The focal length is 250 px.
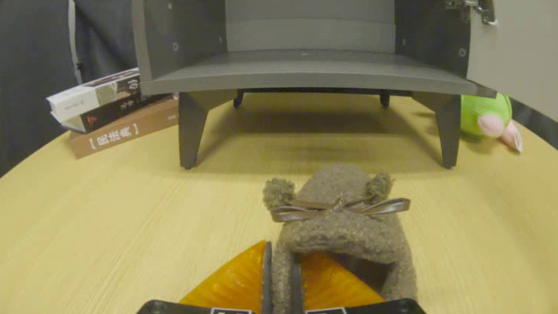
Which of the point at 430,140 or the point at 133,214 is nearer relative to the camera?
the point at 133,214

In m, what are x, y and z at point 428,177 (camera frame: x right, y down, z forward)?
(0.179, 0.028, 0.262)

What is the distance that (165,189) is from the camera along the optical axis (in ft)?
0.852

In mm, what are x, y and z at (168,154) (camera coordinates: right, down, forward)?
(-160, -5, 337)

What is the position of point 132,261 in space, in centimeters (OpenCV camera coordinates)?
(-12.2, 10.0, 16.6)

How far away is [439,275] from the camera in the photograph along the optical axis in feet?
0.462

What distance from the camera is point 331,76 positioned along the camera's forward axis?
0.186 metres

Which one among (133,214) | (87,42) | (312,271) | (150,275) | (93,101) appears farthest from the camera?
(87,42)

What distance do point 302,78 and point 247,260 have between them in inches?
6.04

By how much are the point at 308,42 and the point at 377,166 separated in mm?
300

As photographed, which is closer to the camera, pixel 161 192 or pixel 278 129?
pixel 161 192

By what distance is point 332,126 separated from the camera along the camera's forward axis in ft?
1.305

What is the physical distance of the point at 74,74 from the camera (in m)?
0.661

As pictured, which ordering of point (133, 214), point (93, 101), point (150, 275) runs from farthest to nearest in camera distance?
point (93, 101)
point (133, 214)
point (150, 275)

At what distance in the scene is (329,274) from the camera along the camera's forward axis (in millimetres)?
108

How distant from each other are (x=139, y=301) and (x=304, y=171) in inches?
8.81

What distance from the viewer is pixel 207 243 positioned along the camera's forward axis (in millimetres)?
190

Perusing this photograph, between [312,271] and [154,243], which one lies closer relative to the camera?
[312,271]

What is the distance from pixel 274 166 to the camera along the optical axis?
29.4 cm

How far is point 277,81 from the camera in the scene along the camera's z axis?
191mm

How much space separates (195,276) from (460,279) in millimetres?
205

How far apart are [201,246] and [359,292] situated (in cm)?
13.9

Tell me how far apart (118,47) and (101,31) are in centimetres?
11.9
